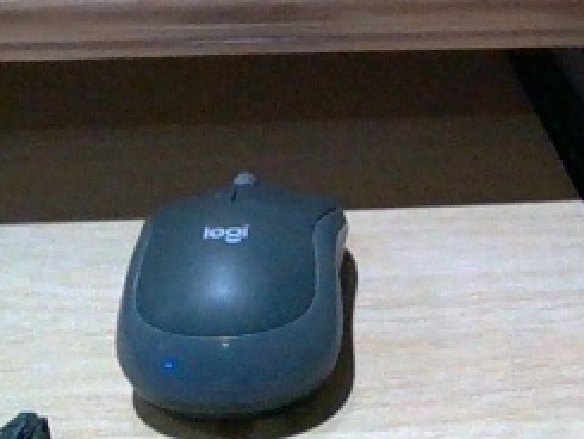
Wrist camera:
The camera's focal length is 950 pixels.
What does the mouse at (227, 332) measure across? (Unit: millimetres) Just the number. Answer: 54
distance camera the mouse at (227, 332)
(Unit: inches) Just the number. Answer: 8.8
